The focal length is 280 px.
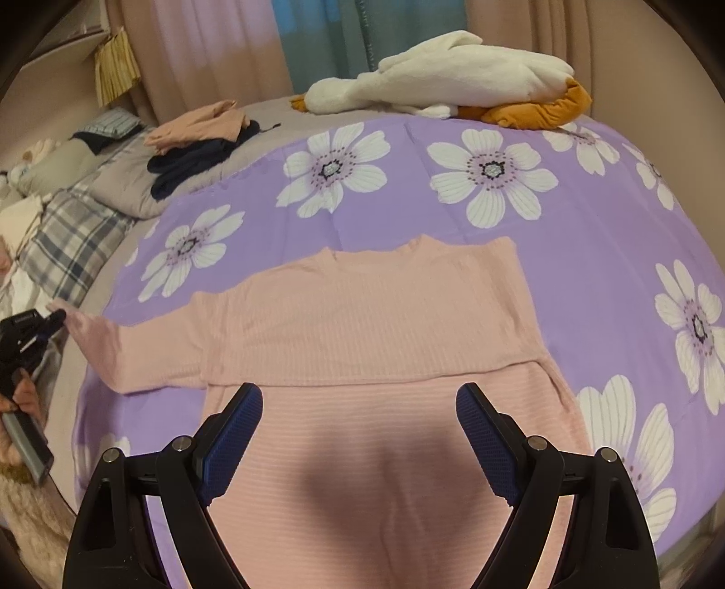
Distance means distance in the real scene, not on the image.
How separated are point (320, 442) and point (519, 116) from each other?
68.2cm

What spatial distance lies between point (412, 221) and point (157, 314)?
424 millimetres

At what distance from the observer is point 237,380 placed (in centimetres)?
26.7

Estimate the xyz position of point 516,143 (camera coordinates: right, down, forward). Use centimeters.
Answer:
(30.2, -32.7, 41.2)

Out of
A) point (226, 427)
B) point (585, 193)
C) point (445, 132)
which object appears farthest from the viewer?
point (445, 132)

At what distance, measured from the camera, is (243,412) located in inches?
3.63

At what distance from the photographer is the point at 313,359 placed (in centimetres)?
26.9

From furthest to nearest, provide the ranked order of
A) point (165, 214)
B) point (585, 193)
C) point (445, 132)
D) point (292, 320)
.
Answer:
1. point (165, 214)
2. point (445, 132)
3. point (585, 193)
4. point (292, 320)

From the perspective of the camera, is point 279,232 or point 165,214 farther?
point 165,214

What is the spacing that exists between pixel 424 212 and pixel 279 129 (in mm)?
505

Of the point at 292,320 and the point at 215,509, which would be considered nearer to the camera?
the point at 215,509

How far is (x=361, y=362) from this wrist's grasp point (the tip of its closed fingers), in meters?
0.130

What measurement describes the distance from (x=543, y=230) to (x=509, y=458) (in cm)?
36.5

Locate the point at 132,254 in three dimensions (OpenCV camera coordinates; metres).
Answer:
(-0.566, -0.140, 0.506)

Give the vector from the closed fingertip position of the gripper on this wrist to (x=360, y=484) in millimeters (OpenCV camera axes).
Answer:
(-2, 101, 64)

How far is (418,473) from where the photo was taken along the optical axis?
7.53 inches

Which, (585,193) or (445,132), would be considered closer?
(585,193)

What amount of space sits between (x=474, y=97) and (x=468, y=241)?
0.403 meters

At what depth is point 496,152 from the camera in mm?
411

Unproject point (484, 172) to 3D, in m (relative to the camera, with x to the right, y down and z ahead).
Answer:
(0.209, -0.237, 0.403)

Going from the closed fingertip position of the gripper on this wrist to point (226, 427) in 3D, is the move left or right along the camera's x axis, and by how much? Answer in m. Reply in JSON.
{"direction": "left", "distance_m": 0.046}

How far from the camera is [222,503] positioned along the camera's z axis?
0.616 ft

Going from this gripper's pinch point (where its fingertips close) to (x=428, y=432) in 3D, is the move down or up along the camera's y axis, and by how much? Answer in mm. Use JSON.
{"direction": "down", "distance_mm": 63}

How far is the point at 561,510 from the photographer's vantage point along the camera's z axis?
13.7 cm

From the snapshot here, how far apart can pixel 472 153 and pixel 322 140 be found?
0.996 ft

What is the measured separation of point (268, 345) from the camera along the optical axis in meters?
0.288

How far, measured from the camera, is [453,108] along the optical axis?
19.62 inches
